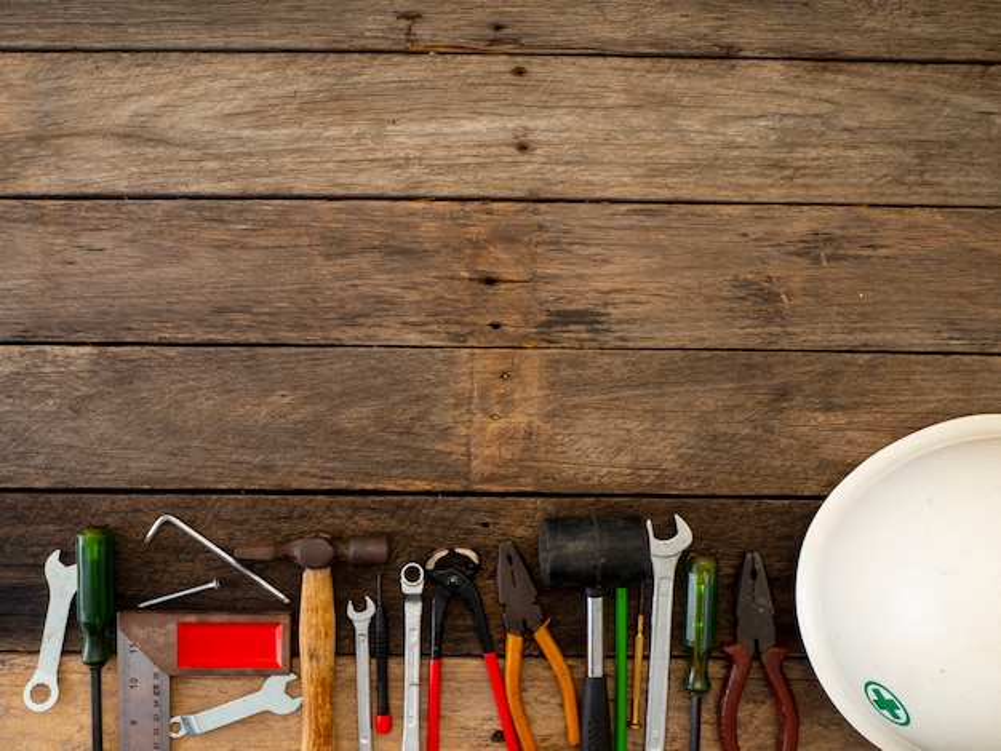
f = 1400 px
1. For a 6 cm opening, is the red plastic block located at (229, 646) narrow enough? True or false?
true
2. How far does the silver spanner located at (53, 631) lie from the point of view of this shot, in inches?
40.6 in
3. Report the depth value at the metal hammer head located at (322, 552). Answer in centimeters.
100.7 cm
